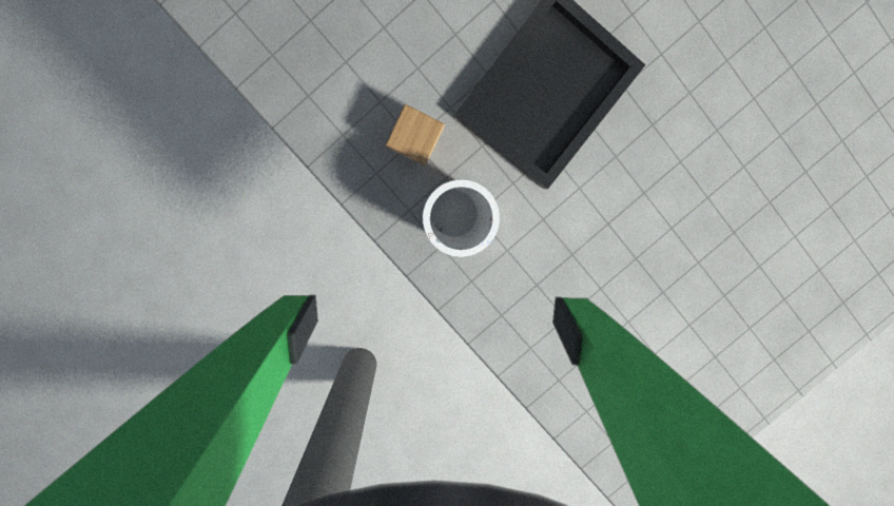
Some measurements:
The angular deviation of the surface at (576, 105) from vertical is 90 degrees.
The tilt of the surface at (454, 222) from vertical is 90 degrees.
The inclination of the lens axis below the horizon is 81 degrees.
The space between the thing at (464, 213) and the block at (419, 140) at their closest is 1.6 cm.
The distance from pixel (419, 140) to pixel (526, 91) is 8.7 cm.
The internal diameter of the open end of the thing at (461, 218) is 3.8 cm.
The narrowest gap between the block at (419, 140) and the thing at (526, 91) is 1.2 cm.
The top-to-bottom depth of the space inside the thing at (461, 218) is 5.4 cm.
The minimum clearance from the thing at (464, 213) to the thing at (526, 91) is 3.2 cm.
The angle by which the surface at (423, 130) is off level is 0 degrees.
